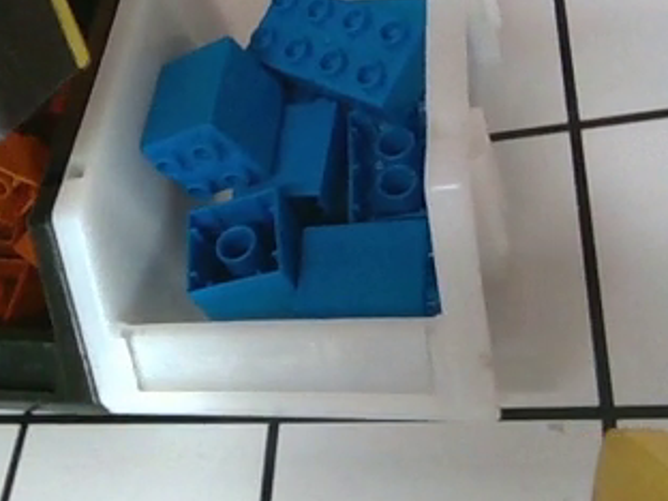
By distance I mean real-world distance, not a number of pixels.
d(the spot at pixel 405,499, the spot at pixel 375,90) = 12 centimetres
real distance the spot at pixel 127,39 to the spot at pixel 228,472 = 15 centimetres
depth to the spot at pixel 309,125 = 29 centimetres
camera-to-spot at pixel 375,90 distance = 27 centimetres
